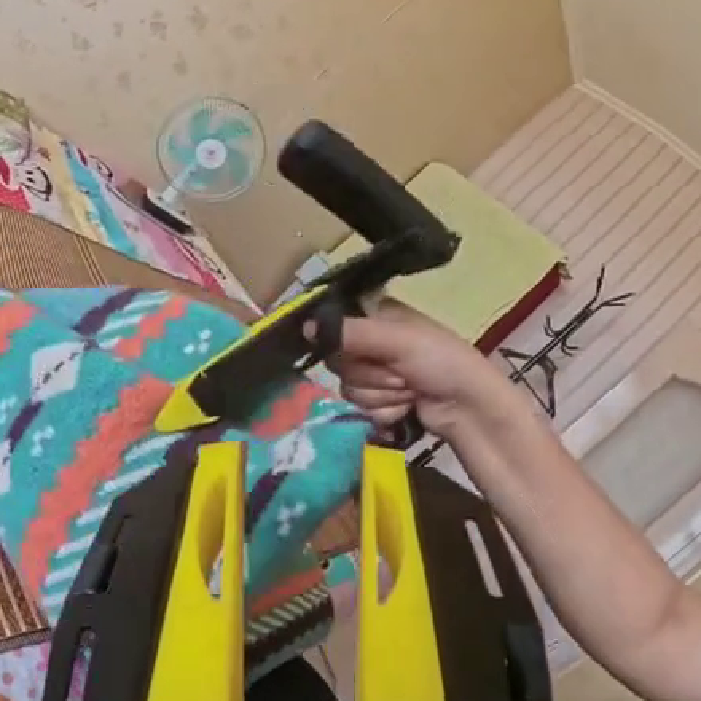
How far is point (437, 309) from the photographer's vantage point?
8.689 ft

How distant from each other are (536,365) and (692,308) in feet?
3.818

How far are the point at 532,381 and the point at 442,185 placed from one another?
137.8cm

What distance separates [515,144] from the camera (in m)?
3.187

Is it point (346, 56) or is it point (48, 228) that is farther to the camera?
point (346, 56)

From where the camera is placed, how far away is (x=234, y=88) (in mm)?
1898

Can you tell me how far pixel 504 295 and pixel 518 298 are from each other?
0.085 metres

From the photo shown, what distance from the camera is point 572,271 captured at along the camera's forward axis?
282.1 centimetres

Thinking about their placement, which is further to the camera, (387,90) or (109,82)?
(387,90)

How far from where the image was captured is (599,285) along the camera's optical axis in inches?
107.07

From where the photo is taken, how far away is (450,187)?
2880mm

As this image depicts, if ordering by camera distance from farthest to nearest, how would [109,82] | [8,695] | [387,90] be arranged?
[387,90]
[109,82]
[8,695]

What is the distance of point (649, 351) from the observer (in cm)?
252.1

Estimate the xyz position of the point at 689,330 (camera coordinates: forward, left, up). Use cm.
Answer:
(246.3, -216.1, 24.2)

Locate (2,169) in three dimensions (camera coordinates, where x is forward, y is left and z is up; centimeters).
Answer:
(97.7, 92.3, 55.9)

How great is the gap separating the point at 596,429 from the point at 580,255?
114.4 centimetres

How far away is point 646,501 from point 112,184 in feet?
10.530

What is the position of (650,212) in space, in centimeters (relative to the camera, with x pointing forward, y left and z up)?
(271.0, -204.8, 104.1)

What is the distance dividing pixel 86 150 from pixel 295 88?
1.021m

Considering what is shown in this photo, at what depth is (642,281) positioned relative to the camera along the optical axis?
2.640 meters

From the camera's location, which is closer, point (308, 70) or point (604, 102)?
point (308, 70)

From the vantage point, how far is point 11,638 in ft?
0.806

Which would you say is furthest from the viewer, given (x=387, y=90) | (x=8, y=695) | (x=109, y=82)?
(x=387, y=90)
